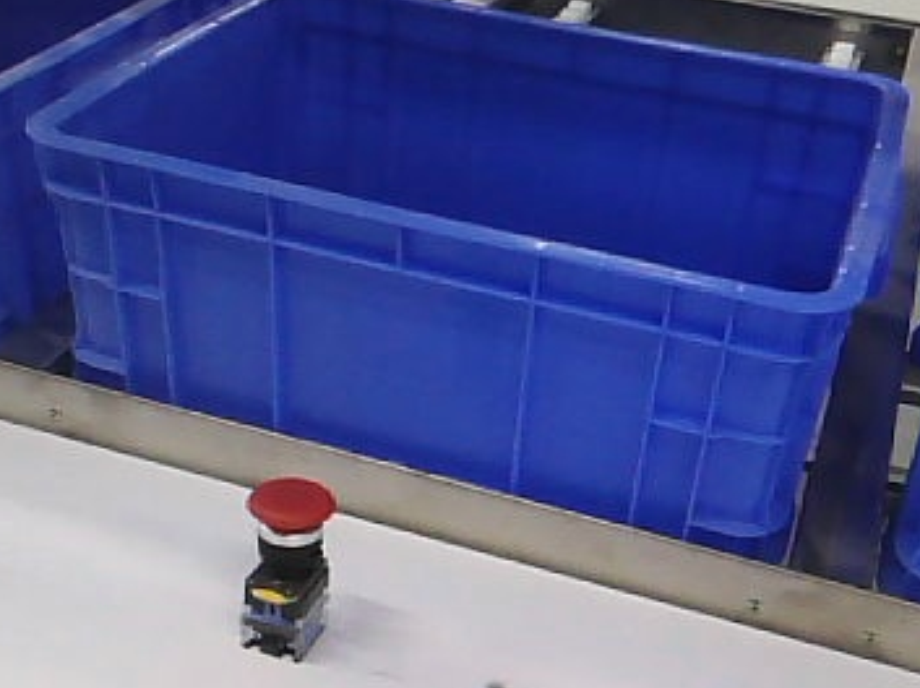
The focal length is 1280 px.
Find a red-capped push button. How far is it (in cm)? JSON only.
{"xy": [290, 504], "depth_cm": 56.0}
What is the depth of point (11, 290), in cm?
77.2
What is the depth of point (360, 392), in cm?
67.5
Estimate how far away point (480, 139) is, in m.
0.90
